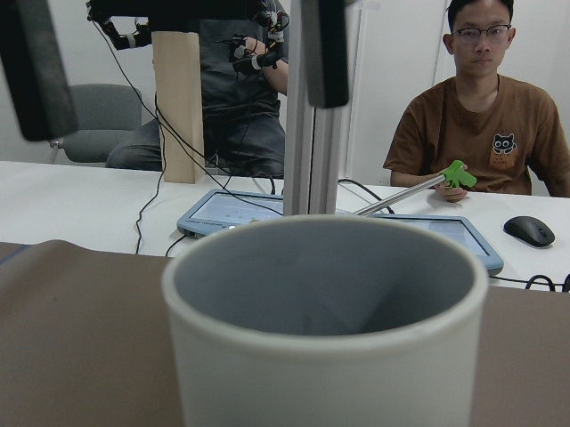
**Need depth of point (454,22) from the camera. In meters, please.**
1.292

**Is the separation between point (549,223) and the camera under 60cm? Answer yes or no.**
no

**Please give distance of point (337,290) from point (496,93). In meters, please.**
1.393

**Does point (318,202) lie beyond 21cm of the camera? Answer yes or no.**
yes

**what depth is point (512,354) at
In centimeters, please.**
40.3

